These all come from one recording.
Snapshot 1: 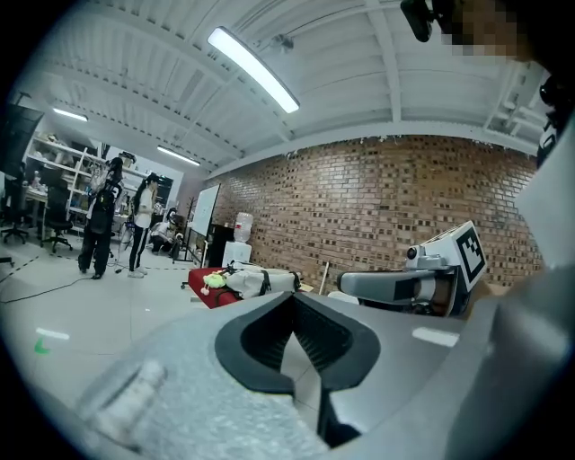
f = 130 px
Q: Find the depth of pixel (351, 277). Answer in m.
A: 0.13
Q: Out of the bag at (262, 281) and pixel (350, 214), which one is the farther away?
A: pixel (350, 214)
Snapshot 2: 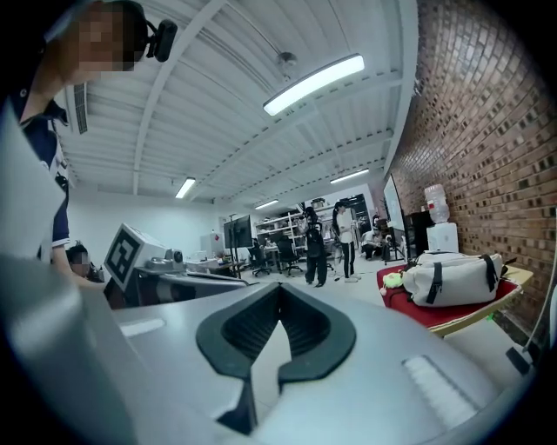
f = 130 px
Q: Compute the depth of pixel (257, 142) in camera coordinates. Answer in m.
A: 2.14
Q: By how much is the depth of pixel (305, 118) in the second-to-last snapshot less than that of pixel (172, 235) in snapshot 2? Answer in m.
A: 1.41
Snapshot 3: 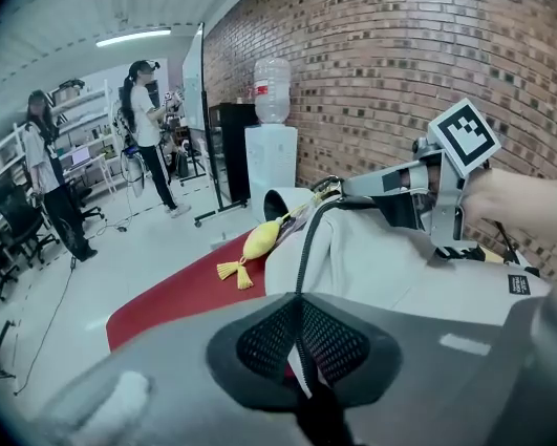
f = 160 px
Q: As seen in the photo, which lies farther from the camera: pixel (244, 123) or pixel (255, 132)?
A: pixel (244, 123)
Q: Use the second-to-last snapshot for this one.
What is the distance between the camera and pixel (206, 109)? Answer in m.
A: 1.39
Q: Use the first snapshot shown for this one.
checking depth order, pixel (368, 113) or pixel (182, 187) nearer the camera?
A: pixel (368, 113)
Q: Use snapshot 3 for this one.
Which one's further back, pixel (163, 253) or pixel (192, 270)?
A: pixel (163, 253)
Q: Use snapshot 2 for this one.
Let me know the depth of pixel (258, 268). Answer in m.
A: 4.31
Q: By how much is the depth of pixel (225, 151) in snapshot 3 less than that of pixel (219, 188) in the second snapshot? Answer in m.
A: 2.52
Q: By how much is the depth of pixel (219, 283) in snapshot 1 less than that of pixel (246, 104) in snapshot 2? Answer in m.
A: 0.86
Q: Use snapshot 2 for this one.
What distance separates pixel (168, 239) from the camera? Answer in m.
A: 3.07
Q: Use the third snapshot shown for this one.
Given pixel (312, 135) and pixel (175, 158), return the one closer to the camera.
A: pixel (312, 135)
